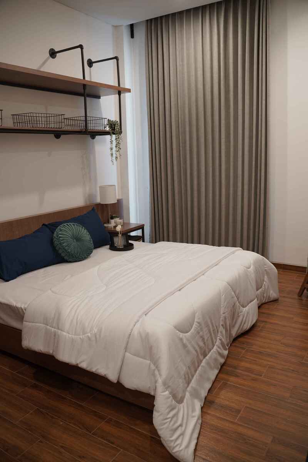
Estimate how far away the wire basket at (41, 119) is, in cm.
339.3
